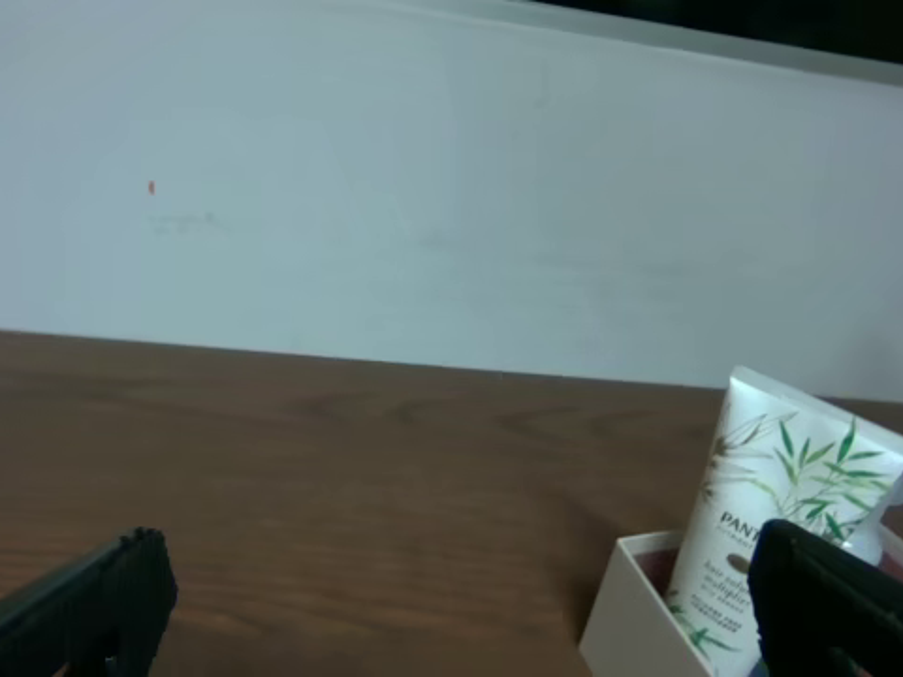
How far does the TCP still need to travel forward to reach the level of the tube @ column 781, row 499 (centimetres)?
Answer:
About 14.7 cm.
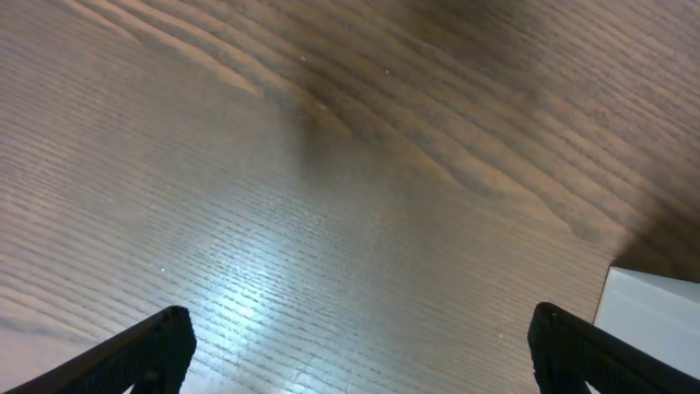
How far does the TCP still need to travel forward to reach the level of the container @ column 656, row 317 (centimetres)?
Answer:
About 8.3 cm.
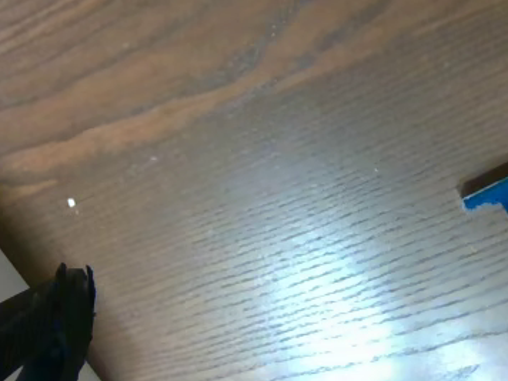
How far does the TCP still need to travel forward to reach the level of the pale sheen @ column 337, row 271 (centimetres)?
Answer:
About 13.1 cm.
